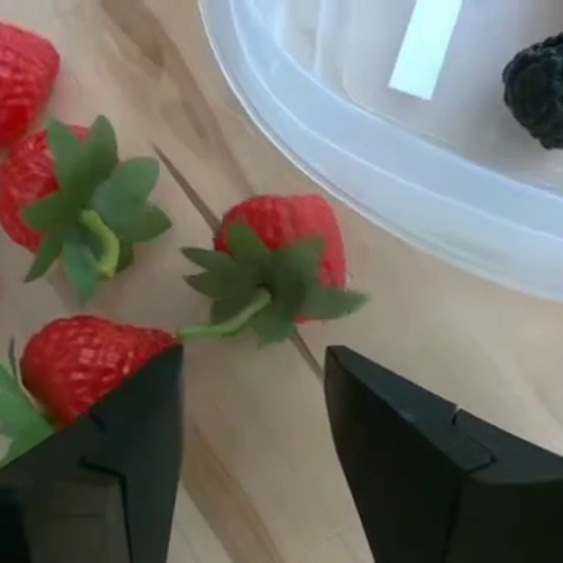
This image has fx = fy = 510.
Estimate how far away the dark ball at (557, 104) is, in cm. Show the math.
Physical span ≈ 2.8 cm
Edges: (557, 35), (557, 149)
Span in pixels = 149 - 35 = 114 px
Depth = focal length * physical span / span in pixels = 510 * 2.8 / 114 = 12.5 cm
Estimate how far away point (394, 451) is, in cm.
7.6
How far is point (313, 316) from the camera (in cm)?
12.5
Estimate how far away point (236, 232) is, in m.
0.122
